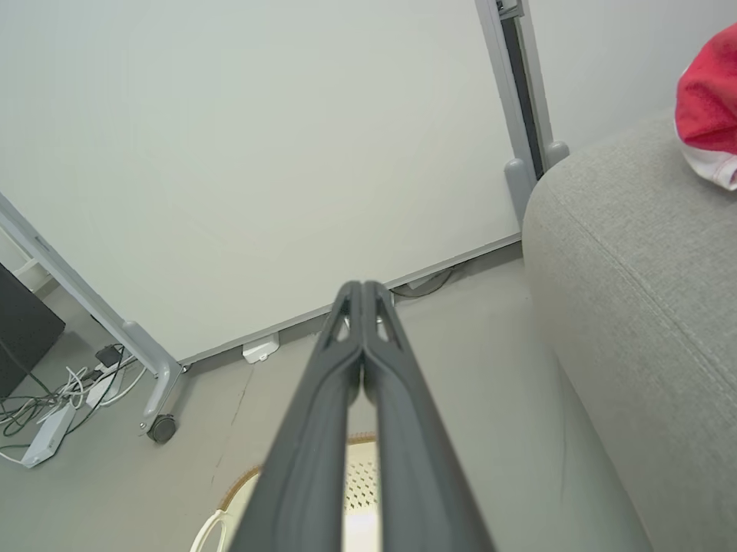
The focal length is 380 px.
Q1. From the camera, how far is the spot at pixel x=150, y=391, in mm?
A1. 1105 millimetres

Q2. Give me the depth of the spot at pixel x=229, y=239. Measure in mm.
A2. 804 millimetres

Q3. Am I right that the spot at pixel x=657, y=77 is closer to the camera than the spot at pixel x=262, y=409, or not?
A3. yep

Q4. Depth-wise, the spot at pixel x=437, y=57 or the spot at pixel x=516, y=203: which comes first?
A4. the spot at pixel x=437, y=57

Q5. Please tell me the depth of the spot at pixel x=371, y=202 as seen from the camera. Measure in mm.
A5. 764 millimetres

